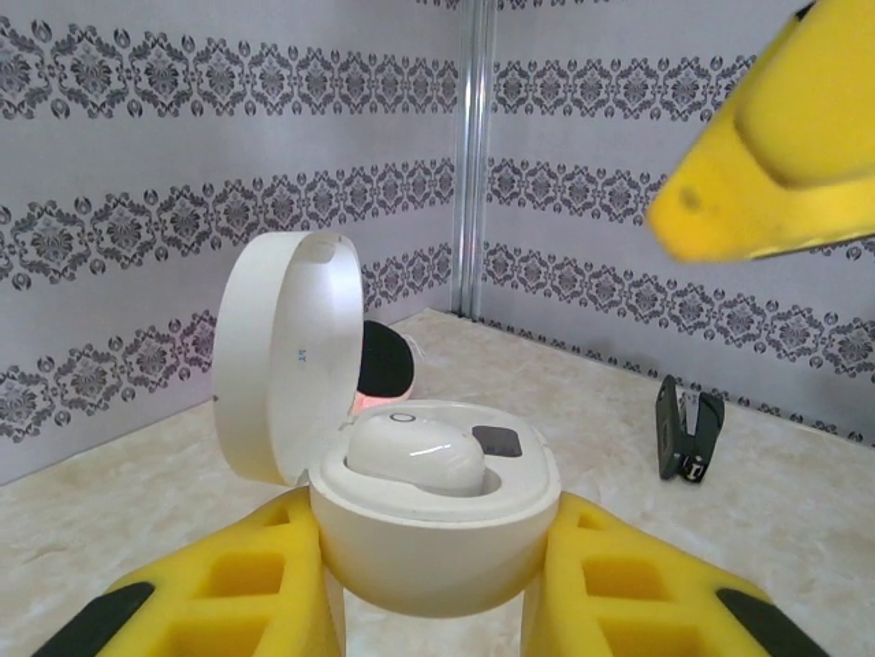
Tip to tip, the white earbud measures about 2.2 centimetres.
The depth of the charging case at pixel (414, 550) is 7.4 centimetres.
